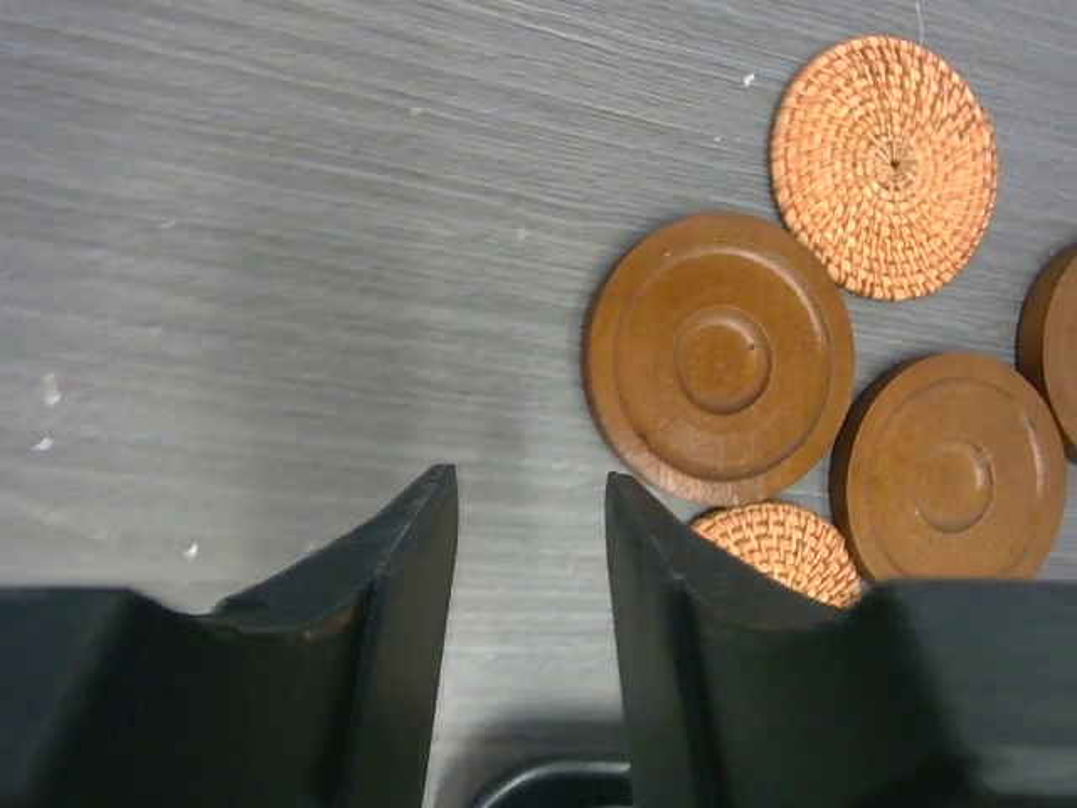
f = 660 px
the brown coaster near <884, 159> distance from viewpoint (centimeters) ... 26
Euclidean the round orange woven coaster near <776, 537>–the wooden coaster near <719, 332> (centimeters) ... 8
the wooden coaster near <719, 332> width estimate (centimeters) ... 11
the round orange woven coaster near <776, 537> distance from lens (centimeters) ... 26
